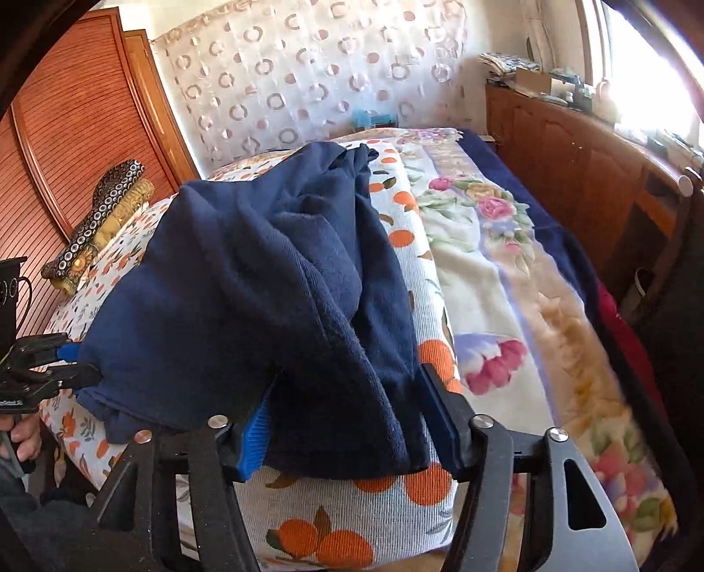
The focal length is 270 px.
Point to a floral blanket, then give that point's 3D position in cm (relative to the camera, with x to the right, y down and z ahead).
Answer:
(497, 273), at (29.0, -4.9, 48.2)

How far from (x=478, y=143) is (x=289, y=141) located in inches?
59.11

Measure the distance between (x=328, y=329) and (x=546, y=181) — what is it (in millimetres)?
1493

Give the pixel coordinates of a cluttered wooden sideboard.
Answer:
[585,159]

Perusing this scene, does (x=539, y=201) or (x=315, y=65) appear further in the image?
(x=315, y=65)

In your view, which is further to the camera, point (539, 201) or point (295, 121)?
point (295, 121)

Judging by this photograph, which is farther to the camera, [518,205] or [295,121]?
[295,121]

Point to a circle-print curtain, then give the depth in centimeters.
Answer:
[308, 75], 147.1 centimeters

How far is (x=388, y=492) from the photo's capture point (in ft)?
0.307

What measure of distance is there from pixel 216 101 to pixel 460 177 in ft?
6.662

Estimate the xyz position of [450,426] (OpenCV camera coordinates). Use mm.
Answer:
(31, 40, 74)

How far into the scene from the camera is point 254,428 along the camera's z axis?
75mm

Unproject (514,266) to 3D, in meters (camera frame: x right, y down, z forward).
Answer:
(0.336, -0.064, 0.485)

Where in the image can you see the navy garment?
(273, 282)

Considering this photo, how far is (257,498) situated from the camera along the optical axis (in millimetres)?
97

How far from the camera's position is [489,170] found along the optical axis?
79.2 cm

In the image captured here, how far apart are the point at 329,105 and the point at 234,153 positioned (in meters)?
0.912

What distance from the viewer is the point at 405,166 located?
2.931 feet

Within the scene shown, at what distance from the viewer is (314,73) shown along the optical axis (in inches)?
57.36

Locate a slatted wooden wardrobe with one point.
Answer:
(75,132)

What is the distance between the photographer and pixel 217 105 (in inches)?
62.87

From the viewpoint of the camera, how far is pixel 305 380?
0.107 m
